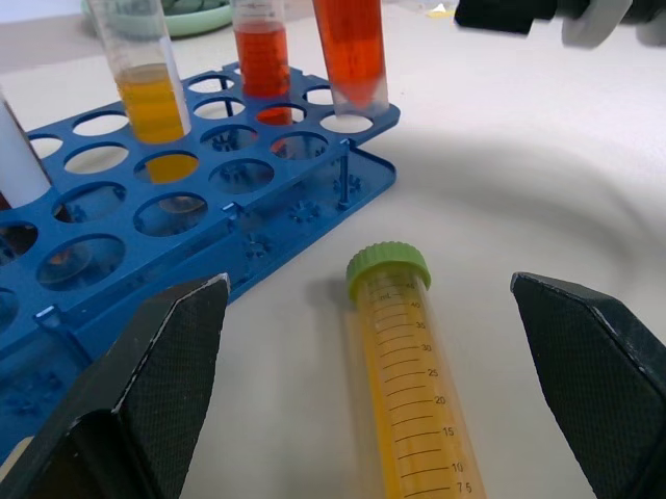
Q: Pixel 303,384 is how far from pixel 39,192?
A. 3 centimetres
B. 28 centimetres
C. 13 centimetres
D. 6 centimetres
A: C
Q: Find the distance between pixel 466,187 and the camera.
A. 15 centimetres
B. 41 centimetres
C. 25 centimetres
A: C
Q: Give me the range from the camera to pixel 39,192.
A. 9 centimetres
B. 17 centimetres
A: B
Q: camera to pixel 430,214 distance pls
A. 23 centimetres
B. 13 centimetres
C. 42 centimetres
D. 7 centimetres
A: A
Q: Tell me the distance from the viewpoint to pixel 475,443.
A. 25 centimetres
B. 14 centimetres
A: B
